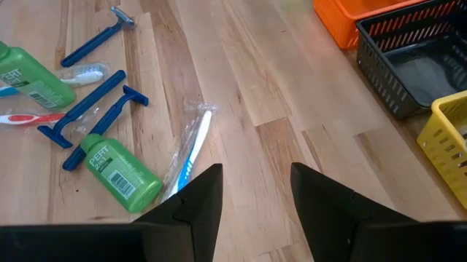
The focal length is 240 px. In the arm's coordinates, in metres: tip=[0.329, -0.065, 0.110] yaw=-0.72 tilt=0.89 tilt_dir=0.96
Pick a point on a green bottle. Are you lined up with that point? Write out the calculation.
Green bottle: at (133, 185)
Where the gripper would land if it went straight down: (267, 216)
Offset right in the image ~ -0.119 m
Offset up in the image ~ 0.025 m
Image right, in the arm's axes = (cos(yaw), sin(yaw)) = (cos(-0.72), sin(-0.72)) = (0.752, -0.659)
Image up, in the arm's axes = (-sin(yaw), cos(yaw)) = (0.659, 0.752)
Move = offset right * image right + offset up * image up = -0.119 * (0.752, -0.659) + 0.025 * (0.659, 0.752) = (-0.073, 0.097) m
Goal = tip + move = (0.329, -0.065) + (-0.073, 0.097) = (0.256, 0.032) m
Distance to move = sqrt((-0.073)**2 + 0.097**2) = 0.121 m
Lined up (within 0.02 m)? 0.121 >= 0.02, so no
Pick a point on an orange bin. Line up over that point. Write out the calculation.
Orange bin: at (339, 12)
Where the gripper would land if it went straight down: (267, 216)
Offset right in the image ~ 0.091 m
Offset up in the image ~ 0.201 m
Image right, in the arm's axes = (cos(yaw), sin(yaw)) = (cos(-0.72), sin(-0.72)) = (0.752, -0.659)
Image up, in the arm's axes = (-sin(yaw), cos(yaw)) = (0.659, 0.752)
Move = offset right * image right + offset up * image up = 0.091 * (0.752, -0.659) + 0.201 * (0.659, 0.752) = (0.201, 0.091) m
Goal = tip + move = (0.329, -0.065) + (0.201, 0.091) = (0.530, 0.026) m
Distance to move = sqrt(0.201**2 + 0.091**2) = 0.221 m
Lined up before the move (within 0.02 m)? 0.221 >= 0.02, so no
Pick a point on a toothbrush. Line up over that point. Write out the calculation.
Toothbrush: at (12, 119)
Where the gripper would land if it went straight down: (267, 216)
Offset right in the image ~ -0.303 m
Offset up in the image ~ 0.115 m
Image right, in the arm's axes = (cos(yaw), sin(yaw)) = (cos(-0.72), sin(-0.72)) = (0.752, -0.659)
Image up, in the arm's axes = (-sin(yaw), cos(yaw)) = (0.659, 0.752)
Move = offset right * image right + offset up * image up = -0.303 * (0.752, -0.659) + 0.115 * (0.659, 0.752) = (-0.152, 0.286) m
Goal = tip + move = (0.329, -0.065) + (-0.152, 0.286) = (0.177, 0.221) m
Distance to move = sqrt((-0.152)**2 + 0.286**2) = 0.324 m
Lined up before the move (within 0.02 m)? 0.324 >= 0.02, so no
